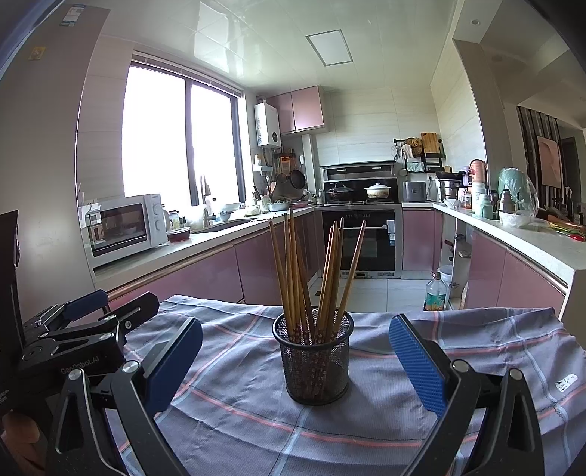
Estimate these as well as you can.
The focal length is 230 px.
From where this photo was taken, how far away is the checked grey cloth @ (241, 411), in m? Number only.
0.211
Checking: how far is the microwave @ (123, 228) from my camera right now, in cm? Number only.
76.5
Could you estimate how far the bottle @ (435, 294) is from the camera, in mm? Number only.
1419
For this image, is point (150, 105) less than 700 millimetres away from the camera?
No
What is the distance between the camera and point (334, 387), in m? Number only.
0.219
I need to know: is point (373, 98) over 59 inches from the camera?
Yes
